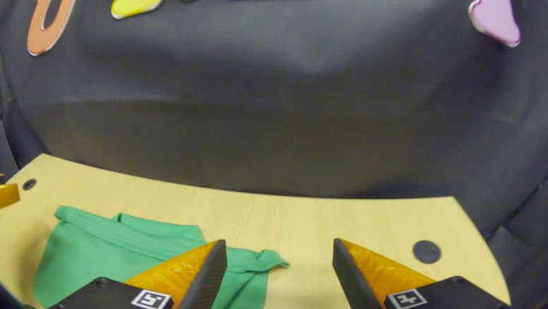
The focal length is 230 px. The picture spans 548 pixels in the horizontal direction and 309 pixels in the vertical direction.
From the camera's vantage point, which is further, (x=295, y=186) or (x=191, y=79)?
(x=295, y=186)

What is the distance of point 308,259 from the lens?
267mm

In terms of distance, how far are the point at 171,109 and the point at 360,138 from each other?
0.30 metres

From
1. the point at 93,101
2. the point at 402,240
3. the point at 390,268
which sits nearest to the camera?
the point at 390,268

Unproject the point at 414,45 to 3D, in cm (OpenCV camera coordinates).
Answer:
(19.6, -17.0, 23.6)

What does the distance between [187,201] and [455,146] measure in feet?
1.61

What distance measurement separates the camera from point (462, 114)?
10.99 inches

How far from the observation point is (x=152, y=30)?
0.835ft

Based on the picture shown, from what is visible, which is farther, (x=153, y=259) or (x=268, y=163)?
(x=268, y=163)

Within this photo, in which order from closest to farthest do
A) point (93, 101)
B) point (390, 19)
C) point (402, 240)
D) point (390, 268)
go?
1. point (390, 268)
2. point (390, 19)
3. point (402, 240)
4. point (93, 101)

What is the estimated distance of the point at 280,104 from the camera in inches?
12.04

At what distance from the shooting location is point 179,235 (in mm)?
280

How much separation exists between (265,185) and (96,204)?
32.6 centimetres

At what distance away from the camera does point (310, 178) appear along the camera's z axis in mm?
379

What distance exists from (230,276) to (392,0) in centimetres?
45.6

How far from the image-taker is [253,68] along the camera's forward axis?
280 millimetres

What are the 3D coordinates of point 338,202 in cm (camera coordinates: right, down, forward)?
(11.3, 9.6, 37.9)

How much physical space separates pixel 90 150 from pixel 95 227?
233 mm

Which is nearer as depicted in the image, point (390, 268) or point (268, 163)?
point (390, 268)

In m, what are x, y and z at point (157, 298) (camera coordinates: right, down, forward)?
(-0.047, 0.066, 0.064)

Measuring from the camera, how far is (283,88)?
0.958 feet

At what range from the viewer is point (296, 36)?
0.830ft

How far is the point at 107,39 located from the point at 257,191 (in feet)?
1.37
